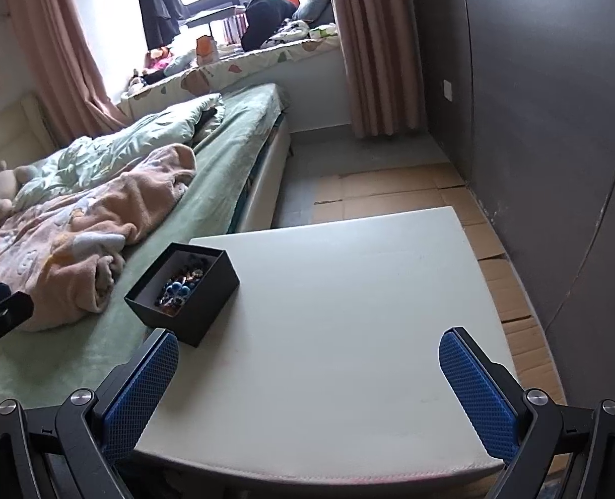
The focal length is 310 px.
> What's the distance from my viewpoint to the surface at column 400, row 403? Use a full sentence.
Relative to the camera, the surface at column 400, row 403 sits at a depth of 9.9 in.
> Which is farther away in this picture, the surface at column 182, row 34 or the surface at column 200, row 52? Use a full sentence.
Depth comparison of the surface at column 182, row 34 and the surface at column 200, row 52: the farther is the surface at column 182, row 34.
> Does the camera see the surface at column 119, row 280 from a shorter distance than the surface at column 275, row 393?
No.
